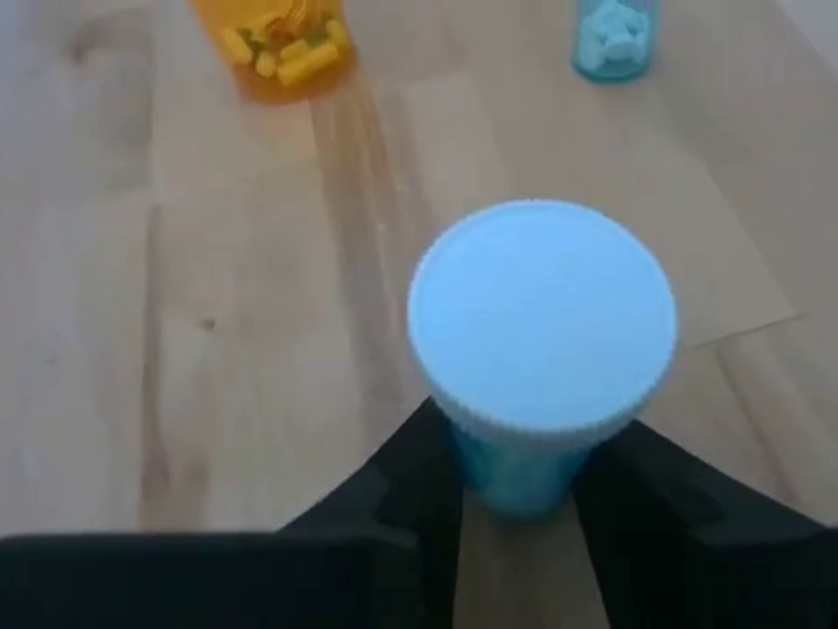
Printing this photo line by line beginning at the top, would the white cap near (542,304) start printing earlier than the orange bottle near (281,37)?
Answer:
no
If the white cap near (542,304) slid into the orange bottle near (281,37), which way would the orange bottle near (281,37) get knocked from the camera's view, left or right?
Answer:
left
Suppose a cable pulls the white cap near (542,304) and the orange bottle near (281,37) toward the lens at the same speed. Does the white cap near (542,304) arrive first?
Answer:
yes
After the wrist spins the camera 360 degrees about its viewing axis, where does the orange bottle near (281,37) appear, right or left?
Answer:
left
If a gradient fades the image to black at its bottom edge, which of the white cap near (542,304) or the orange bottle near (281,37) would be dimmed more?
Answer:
the white cap
